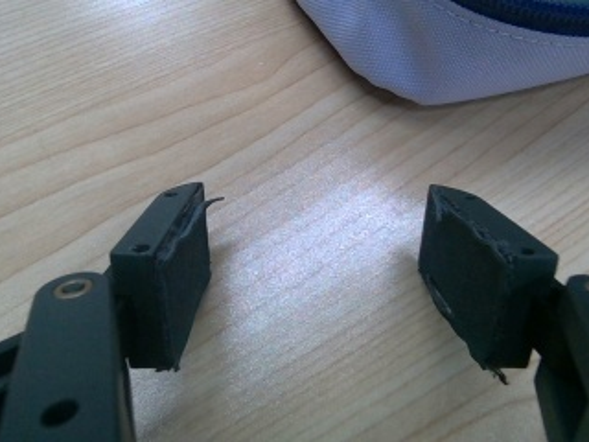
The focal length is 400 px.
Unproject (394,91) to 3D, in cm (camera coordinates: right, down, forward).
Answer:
(3.1, -4.0, 12.3)

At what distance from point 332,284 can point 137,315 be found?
0.172 feet

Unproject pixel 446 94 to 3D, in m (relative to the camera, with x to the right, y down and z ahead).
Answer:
(0.045, -0.038, 0.119)

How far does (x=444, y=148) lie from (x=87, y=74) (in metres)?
0.123

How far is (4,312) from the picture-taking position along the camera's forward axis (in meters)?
0.100

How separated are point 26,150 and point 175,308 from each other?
0.087 meters

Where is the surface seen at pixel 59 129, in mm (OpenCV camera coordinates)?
(-75, -29, 126)

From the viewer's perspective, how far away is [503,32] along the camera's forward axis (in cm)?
9.8

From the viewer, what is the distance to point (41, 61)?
0.139m

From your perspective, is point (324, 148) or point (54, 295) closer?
point (54, 295)

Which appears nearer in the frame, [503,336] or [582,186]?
[503,336]

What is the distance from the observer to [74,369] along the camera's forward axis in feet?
0.167

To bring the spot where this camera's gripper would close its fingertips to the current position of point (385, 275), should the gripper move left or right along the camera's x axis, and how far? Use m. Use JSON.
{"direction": "right", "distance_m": 0.021}

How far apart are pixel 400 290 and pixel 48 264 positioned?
0.094 metres

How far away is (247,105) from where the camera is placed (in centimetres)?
13.3

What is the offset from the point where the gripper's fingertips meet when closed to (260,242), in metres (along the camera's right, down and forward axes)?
(-0.013, 0.010, 0.003)

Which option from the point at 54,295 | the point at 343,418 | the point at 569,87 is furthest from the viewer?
the point at 569,87

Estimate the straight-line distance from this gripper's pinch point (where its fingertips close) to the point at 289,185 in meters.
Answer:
0.014

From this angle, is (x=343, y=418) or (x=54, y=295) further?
(x=343, y=418)

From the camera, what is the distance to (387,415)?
0.302ft

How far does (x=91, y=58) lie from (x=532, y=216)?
0.508 feet

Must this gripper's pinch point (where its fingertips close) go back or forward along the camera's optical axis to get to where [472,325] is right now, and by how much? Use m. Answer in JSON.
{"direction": "back", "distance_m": 0.030}

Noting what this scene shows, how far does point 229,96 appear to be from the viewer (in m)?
0.134

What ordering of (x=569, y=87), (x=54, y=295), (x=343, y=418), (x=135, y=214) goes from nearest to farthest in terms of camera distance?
(x=54, y=295), (x=343, y=418), (x=135, y=214), (x=569, y=87)

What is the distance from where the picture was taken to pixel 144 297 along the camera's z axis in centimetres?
6.8

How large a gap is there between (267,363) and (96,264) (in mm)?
53

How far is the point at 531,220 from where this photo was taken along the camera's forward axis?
0.381 ft
